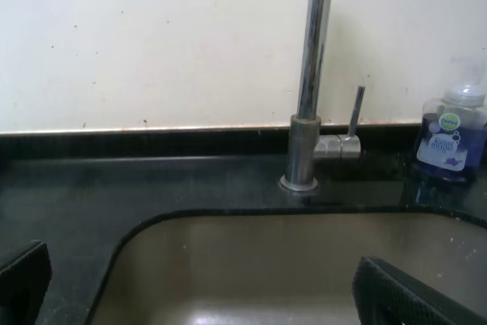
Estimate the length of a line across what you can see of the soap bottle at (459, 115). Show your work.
Real size ≈ 14.8 cm
Opposite edges: (436, 176), (479, 67)
Size in the image = √((479 − 436)² + (176 − 67)²) = 117 px
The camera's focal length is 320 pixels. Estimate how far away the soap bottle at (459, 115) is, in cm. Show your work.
Distance from the camera = focal length × real size ÷ size in the image = 320 × 14.8 ÷ 117 = 40.5 cm
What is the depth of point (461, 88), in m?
0.410
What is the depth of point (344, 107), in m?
0.483
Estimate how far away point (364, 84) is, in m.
0.467
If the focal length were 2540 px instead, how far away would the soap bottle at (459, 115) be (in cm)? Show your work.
Distance from the camera = focal length × real size ÷ size in the image = 2540 × 14.8 ÷ 117 = 321.3 cm
